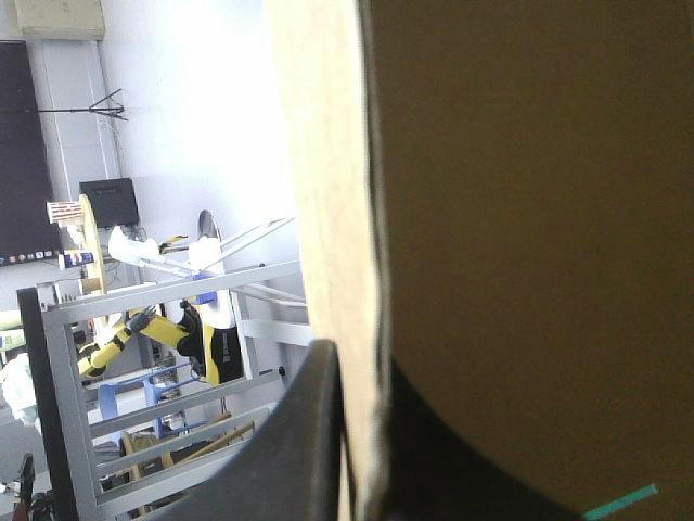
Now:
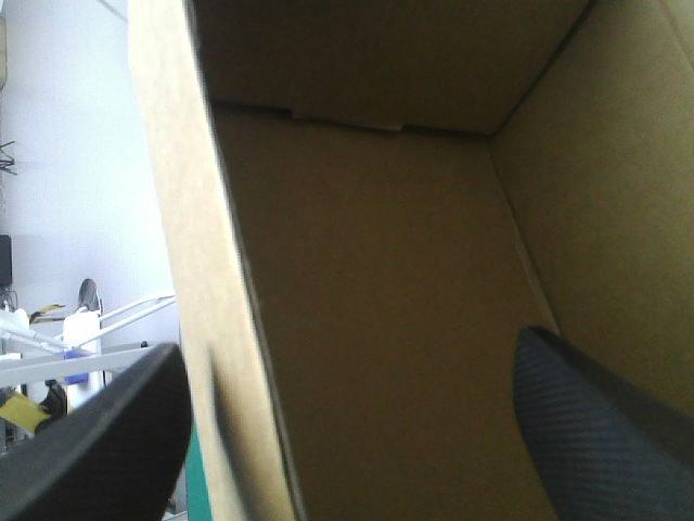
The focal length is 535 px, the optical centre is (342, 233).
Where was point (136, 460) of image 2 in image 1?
on the gripper
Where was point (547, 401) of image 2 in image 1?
on the gripper
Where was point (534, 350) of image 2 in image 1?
on the gripper
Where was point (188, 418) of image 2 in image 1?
on the gripper
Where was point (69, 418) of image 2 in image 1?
on the gripper
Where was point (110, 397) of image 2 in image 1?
on the gripper
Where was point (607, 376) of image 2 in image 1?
on the gripper
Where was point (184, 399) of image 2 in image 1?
on the gripper
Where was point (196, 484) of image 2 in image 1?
hidden
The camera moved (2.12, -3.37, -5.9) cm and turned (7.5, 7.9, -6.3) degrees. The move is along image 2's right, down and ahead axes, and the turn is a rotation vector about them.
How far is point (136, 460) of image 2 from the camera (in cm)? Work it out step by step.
Same point in image 1: it moves with the camera, so can't triangulate
Estimated depth ≈ 9.4 cm
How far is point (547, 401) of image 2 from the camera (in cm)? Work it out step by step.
Same point in image 1: it moves with the camera, so can't triangulate
Estimated depth ≈ 10.2 cm
